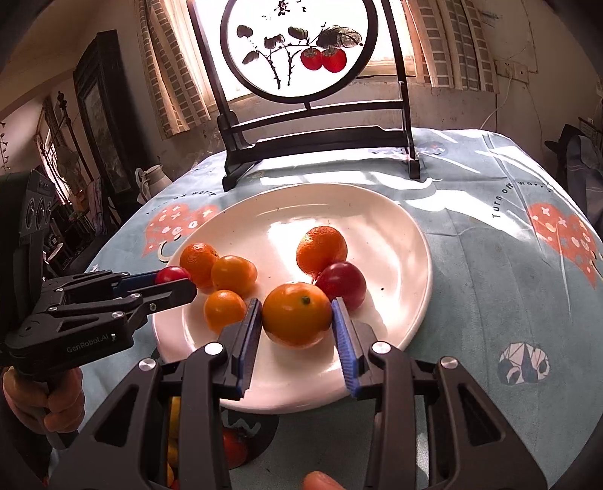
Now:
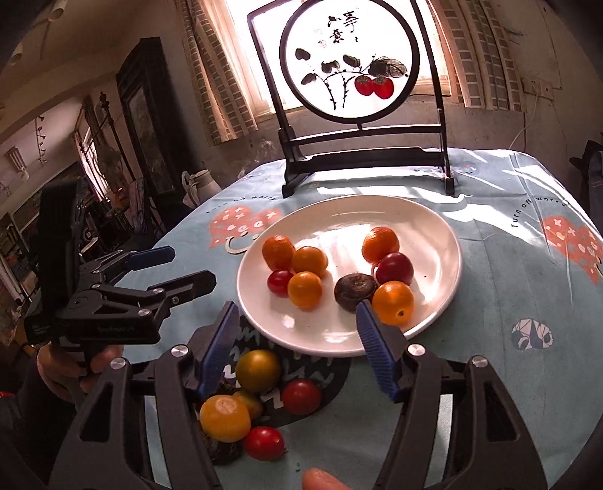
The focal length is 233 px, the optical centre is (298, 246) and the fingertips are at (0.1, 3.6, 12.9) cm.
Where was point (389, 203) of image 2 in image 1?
[339, 192]
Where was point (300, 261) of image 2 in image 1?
[220, 276]
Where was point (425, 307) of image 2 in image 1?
[383, 332]
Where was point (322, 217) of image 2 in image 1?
[259, 213]
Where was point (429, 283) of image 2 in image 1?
[389, 298]
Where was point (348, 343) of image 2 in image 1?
[277, 395]
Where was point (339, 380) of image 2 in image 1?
[265, 436]
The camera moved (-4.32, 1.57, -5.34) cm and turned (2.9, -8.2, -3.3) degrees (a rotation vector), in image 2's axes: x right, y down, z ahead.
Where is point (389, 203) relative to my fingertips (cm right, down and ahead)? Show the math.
In image 1: (339, 192)
Lens distortion: too large to triangulate
Depth by eye ≈ 31.3 cm
Right of the camera ≈ 13.1 cm
Down from the camera ≈ -6.1 cm
From the fingertips = (right, down, depth) - fingertips = (13.1, -6.1, 31.3) - (0.1, 3.6, 12.9) = (13.0, -9.7, 18.4) cm
Between the fingers? no
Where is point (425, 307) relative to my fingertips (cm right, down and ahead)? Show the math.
In image 1: (383, 332)
Lens distortion: large, but it has little effect on this depth
Without the rotation = (383, 332) rotated by (-2.9, 8.2, 3.3) degrees = (419, 358)
Parallax in y = 358 - 307 = 51 px
Pixels from centre = 358 - 246 = 112 px
Depth = (focal length * move down - pixels from centre * move ahead) / parallax = (233 * 1.57 - 112 * (-5.34)) / 51 = (365.81 - (-598.08)) / 51 = 963.89 / 51 = 18.9 cm
Right of the camera ≈ 11.8 cm
Down from the camera ≈ 5.8 cm
From the fingertips = (right, down, depth) - fingertips = (11.8, 5.8, 18.9) - (0.1, 3.6, 12.9) = (11.7, 2.2, 6.0) cm
Between the fingers? no
